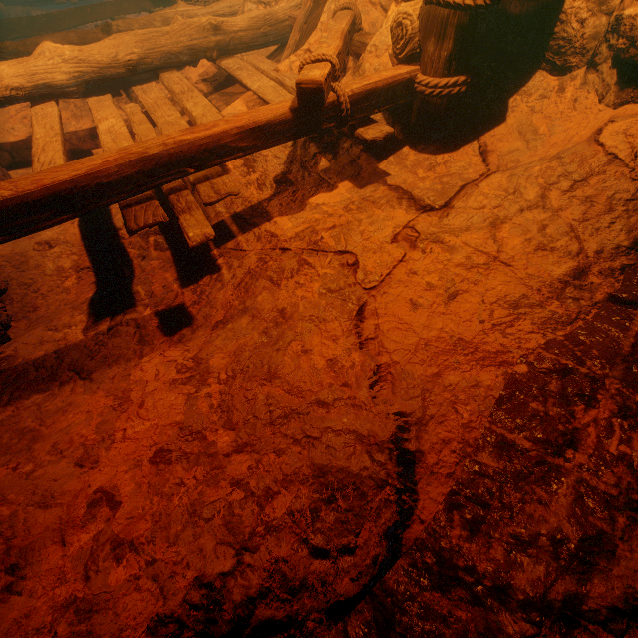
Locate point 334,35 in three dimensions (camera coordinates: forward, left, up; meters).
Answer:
(2.57, -0.12, 2.29)

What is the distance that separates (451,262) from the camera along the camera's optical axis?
6.28 feet

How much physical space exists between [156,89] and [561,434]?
14.8ft

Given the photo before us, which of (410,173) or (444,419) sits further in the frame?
(410,173)

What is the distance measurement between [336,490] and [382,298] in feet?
3.62

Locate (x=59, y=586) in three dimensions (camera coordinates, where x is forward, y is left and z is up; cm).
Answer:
(94, 77, -79)

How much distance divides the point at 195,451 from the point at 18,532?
57 centimetres

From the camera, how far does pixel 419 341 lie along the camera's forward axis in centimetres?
168

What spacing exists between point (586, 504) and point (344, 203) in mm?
2277

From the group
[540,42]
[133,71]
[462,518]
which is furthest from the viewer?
[133,71]

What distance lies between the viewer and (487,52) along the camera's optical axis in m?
2.57

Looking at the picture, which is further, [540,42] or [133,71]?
[133,71]

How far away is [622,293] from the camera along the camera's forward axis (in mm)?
1688

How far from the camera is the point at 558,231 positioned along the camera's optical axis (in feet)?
6.29

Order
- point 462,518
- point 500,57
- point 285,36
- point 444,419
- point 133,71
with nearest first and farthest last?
point 462,518 → point 444,419 → point 500,57 → point 133,71 → point 285,36

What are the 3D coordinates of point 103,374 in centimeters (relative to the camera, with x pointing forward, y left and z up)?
(185, 125, -32)

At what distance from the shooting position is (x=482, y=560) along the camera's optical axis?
3.27ft

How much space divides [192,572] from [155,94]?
4112mm

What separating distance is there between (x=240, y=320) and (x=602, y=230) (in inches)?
89.0

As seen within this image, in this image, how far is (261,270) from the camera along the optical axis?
2312 millimetres

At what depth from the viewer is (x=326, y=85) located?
2111mm

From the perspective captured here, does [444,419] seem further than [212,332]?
No

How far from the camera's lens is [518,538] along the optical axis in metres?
1.02
